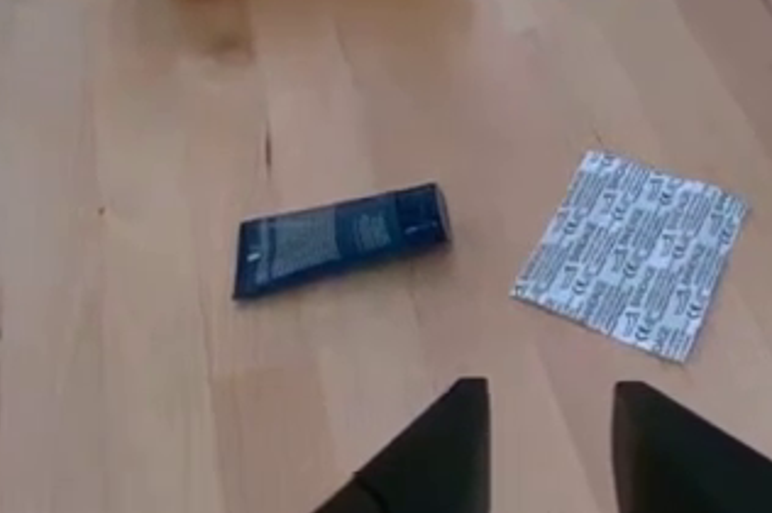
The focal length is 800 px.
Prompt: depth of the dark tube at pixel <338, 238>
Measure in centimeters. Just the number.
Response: 35.9

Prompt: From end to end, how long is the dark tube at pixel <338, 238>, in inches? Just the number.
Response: 4.0

